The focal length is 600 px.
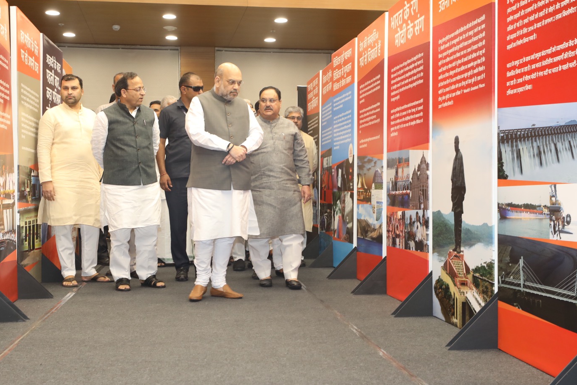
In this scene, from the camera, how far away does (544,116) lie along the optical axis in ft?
7.73

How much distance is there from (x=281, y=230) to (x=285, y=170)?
0.47 m

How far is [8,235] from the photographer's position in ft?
12.5

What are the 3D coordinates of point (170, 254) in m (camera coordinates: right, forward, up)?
(-1.25, 6.30, -0.66)

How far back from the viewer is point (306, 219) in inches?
255

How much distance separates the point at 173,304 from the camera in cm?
389

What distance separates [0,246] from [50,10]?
219 inches

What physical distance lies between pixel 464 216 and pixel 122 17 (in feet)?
22.4

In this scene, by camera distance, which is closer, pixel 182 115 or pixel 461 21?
pixel 461 21

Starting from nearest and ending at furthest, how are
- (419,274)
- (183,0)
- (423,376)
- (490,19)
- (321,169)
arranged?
(423,376) → (490,19) → (419,274) → (321,169) → (183,0)

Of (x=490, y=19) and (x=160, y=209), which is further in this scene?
(x=160, y=209)

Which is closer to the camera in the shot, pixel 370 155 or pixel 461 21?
pixel 461 21

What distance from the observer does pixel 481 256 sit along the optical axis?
285 cm

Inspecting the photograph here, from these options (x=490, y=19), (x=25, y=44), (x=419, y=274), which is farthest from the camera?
(x=25, y=44)

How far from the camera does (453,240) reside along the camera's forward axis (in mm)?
3150

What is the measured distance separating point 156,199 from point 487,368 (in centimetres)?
288

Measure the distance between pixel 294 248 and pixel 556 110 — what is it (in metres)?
2.65

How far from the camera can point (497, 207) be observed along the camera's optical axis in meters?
2.71

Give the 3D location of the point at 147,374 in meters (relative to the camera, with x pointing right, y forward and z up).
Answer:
(-0.56, 2.35, -0.72)

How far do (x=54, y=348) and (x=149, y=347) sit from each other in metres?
0.44

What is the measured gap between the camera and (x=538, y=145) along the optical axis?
2.39m

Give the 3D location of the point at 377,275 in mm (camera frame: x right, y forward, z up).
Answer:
(624, 4206, -583)

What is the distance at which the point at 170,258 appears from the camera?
633 centimetres
